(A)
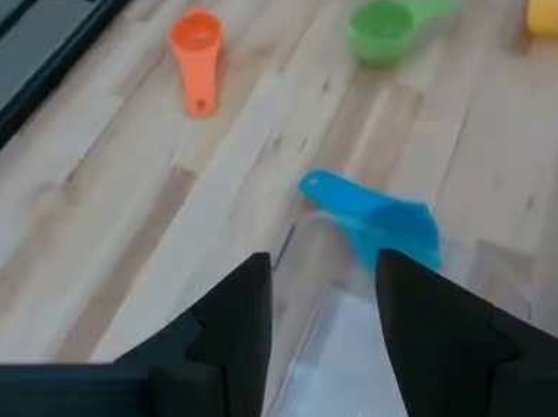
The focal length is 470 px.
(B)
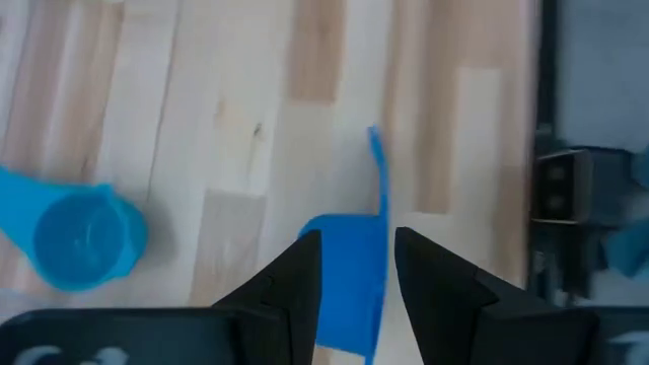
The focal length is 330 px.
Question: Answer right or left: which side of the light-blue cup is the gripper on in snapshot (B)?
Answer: Right

